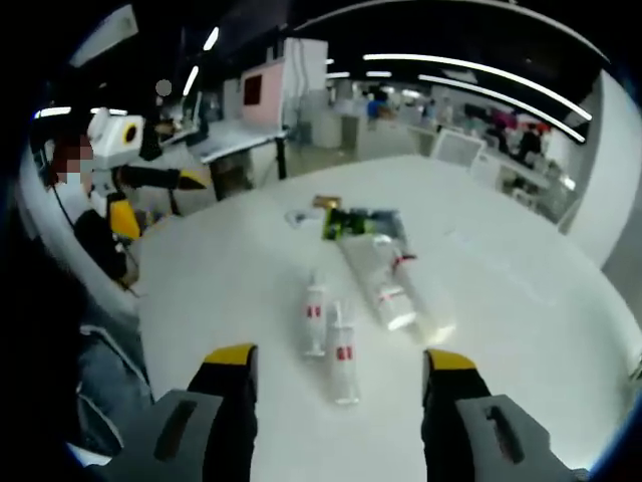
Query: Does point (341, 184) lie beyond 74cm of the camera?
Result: no
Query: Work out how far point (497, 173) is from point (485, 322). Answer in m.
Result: Just about 2.155m.
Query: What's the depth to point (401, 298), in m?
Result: Maybe 0.251m.
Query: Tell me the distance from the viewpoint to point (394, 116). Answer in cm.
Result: Point (394, 116) sits about 249.9cm away.
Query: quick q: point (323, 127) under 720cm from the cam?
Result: yes
